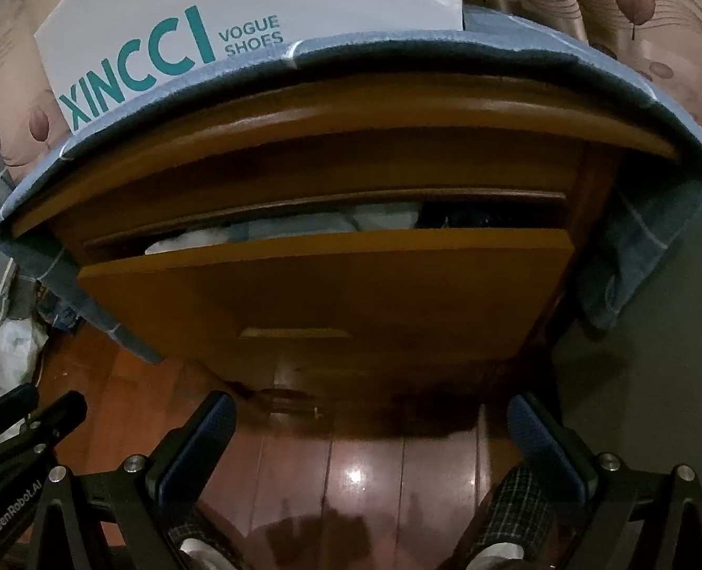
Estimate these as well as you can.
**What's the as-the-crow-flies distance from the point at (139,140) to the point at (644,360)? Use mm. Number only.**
383

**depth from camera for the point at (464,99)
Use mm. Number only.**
96

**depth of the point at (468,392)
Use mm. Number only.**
480

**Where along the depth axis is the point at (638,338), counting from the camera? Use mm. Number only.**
197

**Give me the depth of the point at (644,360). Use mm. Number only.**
187

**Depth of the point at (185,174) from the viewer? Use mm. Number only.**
166

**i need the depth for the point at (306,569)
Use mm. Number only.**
345

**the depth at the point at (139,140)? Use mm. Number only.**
118

